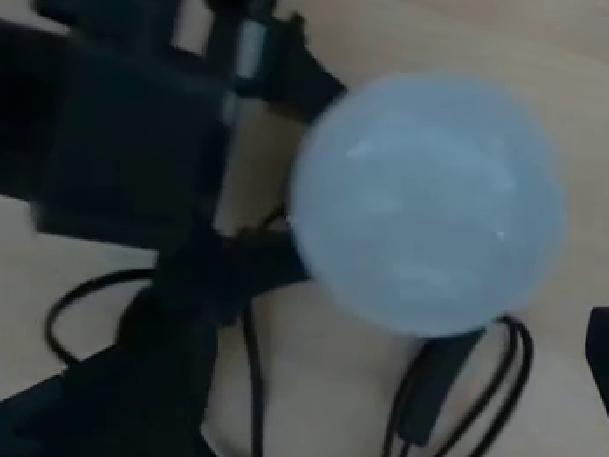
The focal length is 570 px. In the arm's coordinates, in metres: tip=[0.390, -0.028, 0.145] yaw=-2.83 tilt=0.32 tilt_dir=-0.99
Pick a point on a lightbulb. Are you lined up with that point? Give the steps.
Lightbulb: pixel (426, 196)
Going straight down, the gripper lands at: (403, 304)
Error right in the image ~ 0.005 m
Error up in the image ~ 0.023 m
Image right, in the arm's axes = (cos(yaw), sin(yaw)) = (cos(-2.83), sin(-2.83)) = (-0.952, -0.307)
Image up, in the arm's axes = (-sin(yaw), cos(yaw)) = (0.307, -0.952)
Move = error right * image right + error up * image up = 0.005 * (-0.952, -0.307) + 0.023 * (0.307, -0.952) = (0.002, -0.023) m
Target = tip + move = (0.390, -0.028) + (0.002, -0.023) = (0.392, -0.051) m
Distance to move = sqrt(0.002**2 + (-0.023)**2) = 0.023 m
Lined up (within 0.02 m)? 0.023 >= 0.02, so no
